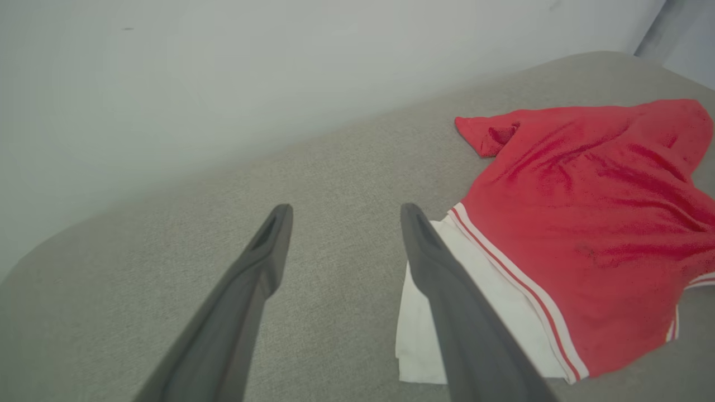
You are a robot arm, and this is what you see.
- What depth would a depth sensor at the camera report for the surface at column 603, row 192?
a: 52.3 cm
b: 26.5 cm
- b: 26.5 cm
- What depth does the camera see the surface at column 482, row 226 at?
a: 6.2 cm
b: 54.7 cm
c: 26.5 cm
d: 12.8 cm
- c: 26.5 cm
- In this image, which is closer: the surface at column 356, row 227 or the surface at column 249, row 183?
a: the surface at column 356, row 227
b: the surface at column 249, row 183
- a: the surface at column 356, row 227
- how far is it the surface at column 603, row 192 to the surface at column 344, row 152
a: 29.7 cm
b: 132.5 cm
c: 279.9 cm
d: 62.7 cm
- a: 29.7 cm
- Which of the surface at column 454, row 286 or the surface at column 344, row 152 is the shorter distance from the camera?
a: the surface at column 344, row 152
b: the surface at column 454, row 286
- b: the surface at column 454, row 286
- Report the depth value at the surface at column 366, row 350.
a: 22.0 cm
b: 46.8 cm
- a: 22.0 cm
